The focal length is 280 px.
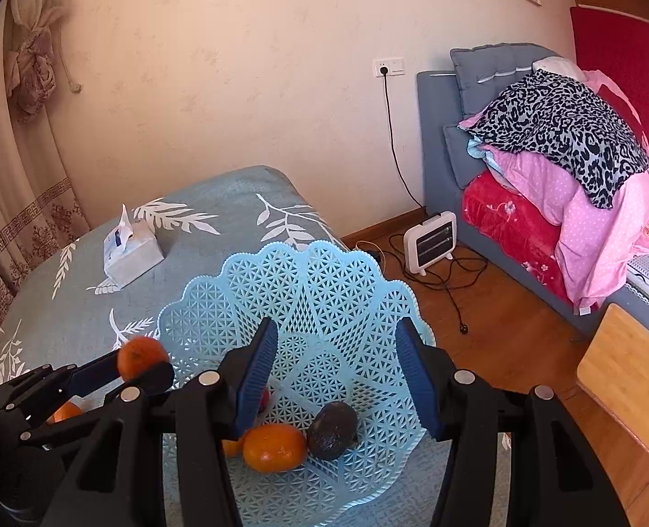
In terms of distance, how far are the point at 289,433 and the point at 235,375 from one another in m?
0.091

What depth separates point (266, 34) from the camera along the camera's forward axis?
2.728 feet

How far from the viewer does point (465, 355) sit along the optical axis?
915 mm

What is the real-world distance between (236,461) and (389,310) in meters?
0.152

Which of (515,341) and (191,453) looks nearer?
(191,453)

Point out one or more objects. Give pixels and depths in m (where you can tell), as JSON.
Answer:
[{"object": "basket", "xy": [318, 284], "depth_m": 0.233}, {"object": "small heater", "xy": [430, 240], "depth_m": 1.227}, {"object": "wooden stool", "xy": [642, 384]}]

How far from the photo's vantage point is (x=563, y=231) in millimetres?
719

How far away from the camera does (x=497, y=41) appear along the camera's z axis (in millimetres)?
1113

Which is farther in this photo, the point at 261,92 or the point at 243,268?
the point at 261,92

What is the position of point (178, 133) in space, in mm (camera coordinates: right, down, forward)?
(-591, -514, 922)

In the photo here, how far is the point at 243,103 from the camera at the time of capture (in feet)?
3.162

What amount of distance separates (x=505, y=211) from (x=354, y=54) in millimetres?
970

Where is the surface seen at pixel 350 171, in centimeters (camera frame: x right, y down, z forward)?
(12.3, -44.5, 130.7)

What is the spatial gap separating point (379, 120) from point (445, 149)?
0.364 meters

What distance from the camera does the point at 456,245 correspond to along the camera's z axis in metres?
1.372

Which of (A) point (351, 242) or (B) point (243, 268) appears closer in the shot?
(B) point (243, 268)

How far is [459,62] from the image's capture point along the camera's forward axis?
954mm

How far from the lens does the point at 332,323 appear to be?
8.81 inches
